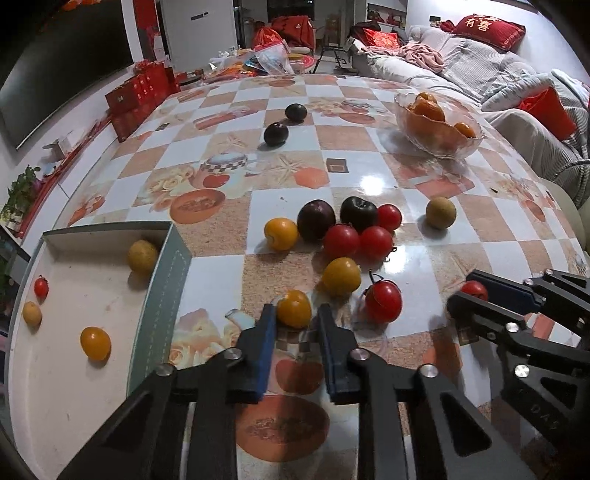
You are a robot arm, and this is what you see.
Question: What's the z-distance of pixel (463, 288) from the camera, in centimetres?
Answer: 11.3 centimetres.

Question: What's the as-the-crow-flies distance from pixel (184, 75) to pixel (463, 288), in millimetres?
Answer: 3339 millimetres.

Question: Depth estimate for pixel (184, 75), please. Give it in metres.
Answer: 1.979 metres.

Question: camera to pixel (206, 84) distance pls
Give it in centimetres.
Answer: 66.5 centimetres.

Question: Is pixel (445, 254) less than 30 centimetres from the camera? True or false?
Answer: True.

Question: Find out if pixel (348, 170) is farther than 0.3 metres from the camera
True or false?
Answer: False.

